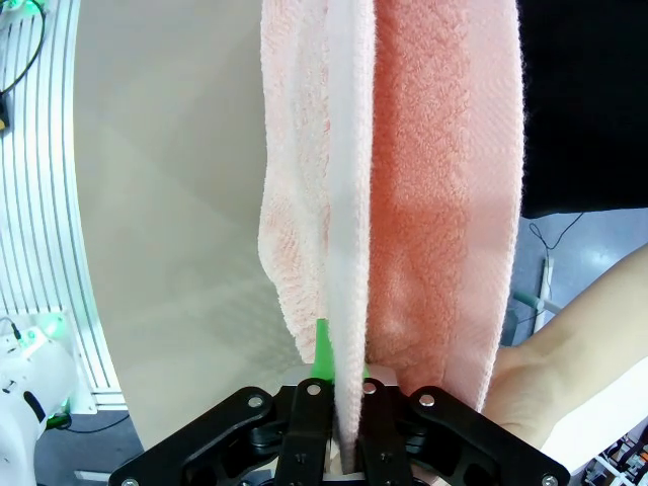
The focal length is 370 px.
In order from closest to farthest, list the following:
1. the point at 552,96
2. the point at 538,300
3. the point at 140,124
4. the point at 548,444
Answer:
the point at 552,96 → the point at 140,124 → the point at 548,444 → the point at 538,300

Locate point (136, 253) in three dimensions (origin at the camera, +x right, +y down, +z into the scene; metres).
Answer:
(-0.266, 0.007, 0.466)

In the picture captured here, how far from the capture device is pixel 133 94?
41.6 centimetres

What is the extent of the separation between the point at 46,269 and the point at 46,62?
396mm

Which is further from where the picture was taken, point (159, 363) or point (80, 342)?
point (80, 342)

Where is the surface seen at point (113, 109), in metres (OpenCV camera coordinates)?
(-0.289, -0.189, 0.415)

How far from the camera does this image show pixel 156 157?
0.45 m

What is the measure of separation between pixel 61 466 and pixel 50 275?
1805 millimetres

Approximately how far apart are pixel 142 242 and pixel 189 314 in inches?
4.90

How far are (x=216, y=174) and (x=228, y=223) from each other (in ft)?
0.22

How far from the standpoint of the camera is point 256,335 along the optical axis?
0.53 m

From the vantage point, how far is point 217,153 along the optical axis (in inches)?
18.25

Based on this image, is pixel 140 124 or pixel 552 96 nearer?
pixel 552 96

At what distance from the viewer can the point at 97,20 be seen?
374mm

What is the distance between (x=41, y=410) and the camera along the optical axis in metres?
0.44

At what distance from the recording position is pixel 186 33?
1.358 ft

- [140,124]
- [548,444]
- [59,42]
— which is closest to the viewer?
[140,124]

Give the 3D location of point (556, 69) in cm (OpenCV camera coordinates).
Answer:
(29.7, -23.2, 36.7)

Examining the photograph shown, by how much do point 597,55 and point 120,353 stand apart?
0.78 metres

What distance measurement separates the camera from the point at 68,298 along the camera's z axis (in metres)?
0.58

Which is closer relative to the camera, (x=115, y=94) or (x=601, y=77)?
(x=601, y=77)

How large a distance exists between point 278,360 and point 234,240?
7.95 inches

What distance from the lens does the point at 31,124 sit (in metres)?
0.49
